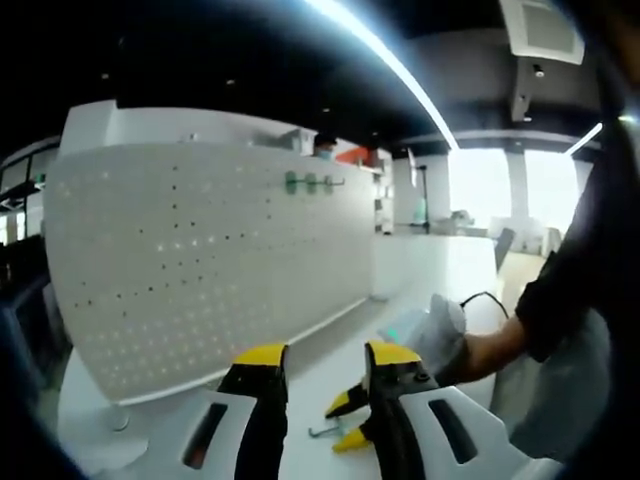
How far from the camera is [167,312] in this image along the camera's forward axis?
0.23m

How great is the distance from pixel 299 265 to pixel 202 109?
2.91 meters

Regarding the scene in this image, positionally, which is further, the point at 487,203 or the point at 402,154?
the point at 402,154

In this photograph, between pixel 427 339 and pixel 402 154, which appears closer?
pixel 427 339

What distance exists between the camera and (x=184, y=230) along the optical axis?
9.53 inches

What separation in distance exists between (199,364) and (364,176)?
563mm

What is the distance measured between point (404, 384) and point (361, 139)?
4696 millimetres

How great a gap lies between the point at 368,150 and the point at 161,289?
487.6 cm

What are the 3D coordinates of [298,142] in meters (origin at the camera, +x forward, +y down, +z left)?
(2.655, -1.391, 0.337)

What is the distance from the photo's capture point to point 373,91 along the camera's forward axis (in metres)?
2.65

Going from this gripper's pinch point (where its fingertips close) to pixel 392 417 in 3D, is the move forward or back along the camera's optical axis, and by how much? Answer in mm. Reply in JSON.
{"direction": "back", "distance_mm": 74}

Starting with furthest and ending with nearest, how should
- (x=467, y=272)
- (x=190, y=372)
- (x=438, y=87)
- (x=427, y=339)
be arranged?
(x=438, y=87) > (x=467, y=272) > (x=190, y=372) > (x=427, y=339)

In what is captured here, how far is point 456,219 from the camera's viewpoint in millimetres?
3242

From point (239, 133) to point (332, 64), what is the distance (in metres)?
1.57

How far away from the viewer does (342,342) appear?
0.40 metres

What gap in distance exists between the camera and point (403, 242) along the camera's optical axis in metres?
1.54

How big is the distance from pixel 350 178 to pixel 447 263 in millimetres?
712

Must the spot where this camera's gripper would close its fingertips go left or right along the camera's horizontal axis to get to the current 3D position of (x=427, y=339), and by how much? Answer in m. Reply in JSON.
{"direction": "right", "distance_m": 0.087}

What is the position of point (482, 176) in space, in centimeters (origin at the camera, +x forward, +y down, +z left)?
(372.6, -157.9, -369.3)

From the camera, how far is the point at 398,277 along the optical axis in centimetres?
76.6

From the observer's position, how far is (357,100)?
288.7 cm

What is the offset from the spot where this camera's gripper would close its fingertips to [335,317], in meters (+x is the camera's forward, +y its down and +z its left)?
(0.376, 0.128, -0.033)

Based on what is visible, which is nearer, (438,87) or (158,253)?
(158,253)

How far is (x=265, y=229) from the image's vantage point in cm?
34.0

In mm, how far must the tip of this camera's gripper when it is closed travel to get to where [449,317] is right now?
100

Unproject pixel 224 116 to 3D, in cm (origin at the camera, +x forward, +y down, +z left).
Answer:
(228.6, -174.4, 134.4)

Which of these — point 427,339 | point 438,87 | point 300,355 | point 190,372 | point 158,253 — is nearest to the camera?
point 427,339
